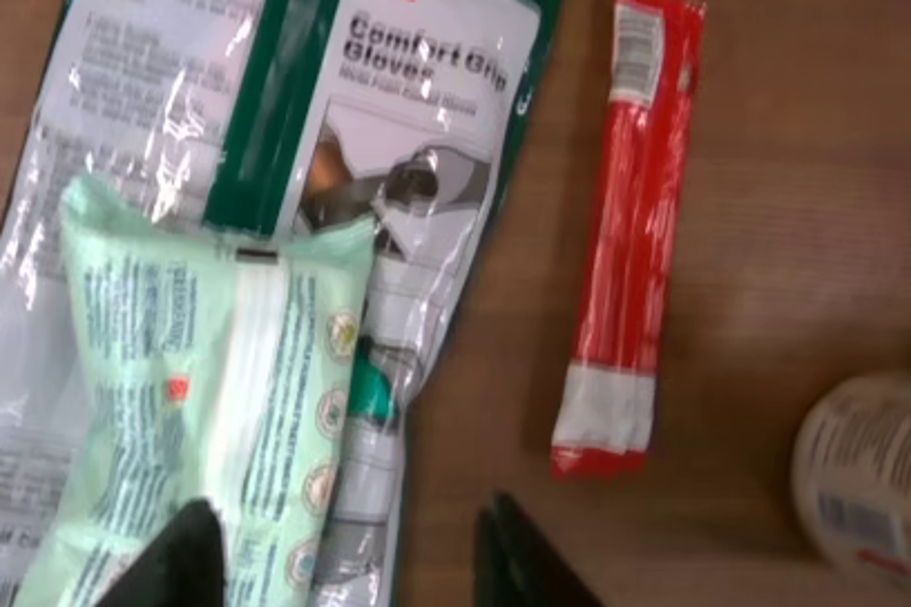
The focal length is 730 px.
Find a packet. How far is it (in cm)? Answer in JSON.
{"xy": [606, 413], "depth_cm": 21.5}
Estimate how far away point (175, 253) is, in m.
0.169
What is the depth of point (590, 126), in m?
0.232
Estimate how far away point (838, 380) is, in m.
0.241
